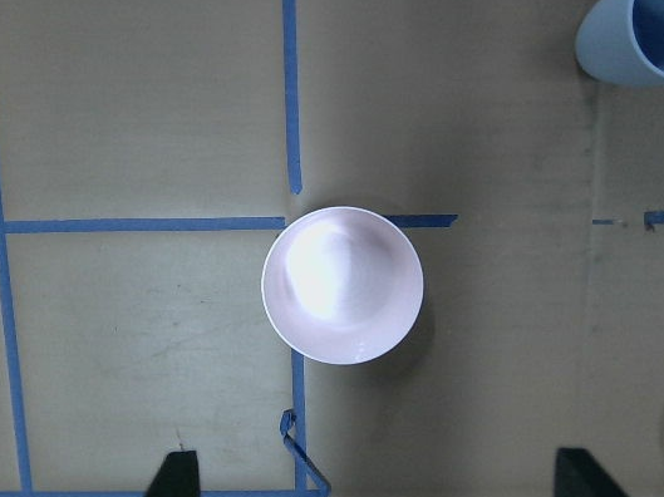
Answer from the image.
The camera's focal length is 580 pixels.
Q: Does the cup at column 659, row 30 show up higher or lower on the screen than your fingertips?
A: Higher
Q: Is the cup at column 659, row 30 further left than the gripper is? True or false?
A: False
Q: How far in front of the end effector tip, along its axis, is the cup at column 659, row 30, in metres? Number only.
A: 0.274
